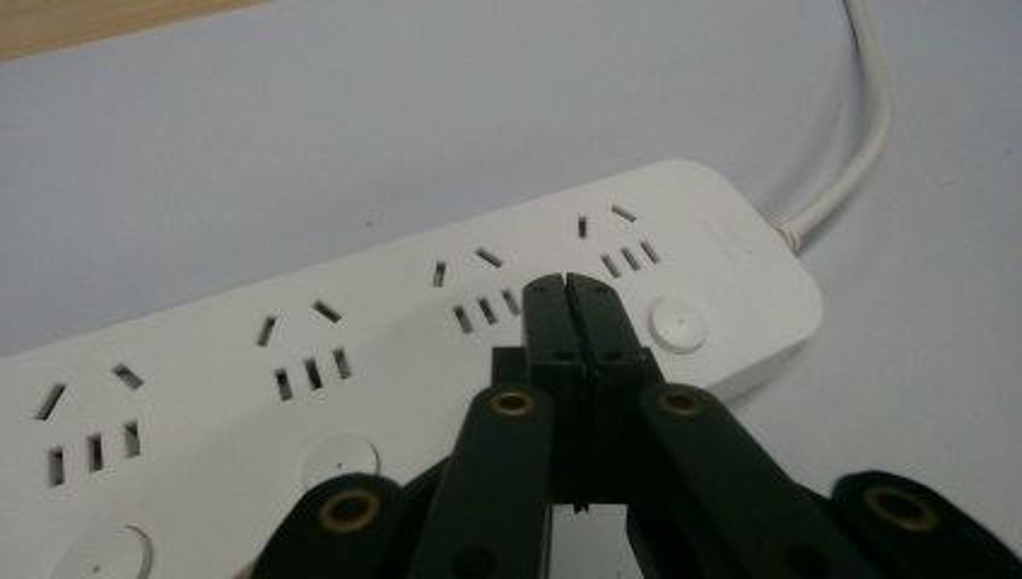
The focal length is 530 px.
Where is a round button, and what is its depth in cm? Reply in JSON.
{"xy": [676, 326], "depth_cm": 12.9}
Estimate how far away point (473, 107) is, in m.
0.214
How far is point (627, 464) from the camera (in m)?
0.078
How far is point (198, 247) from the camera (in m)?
0.166
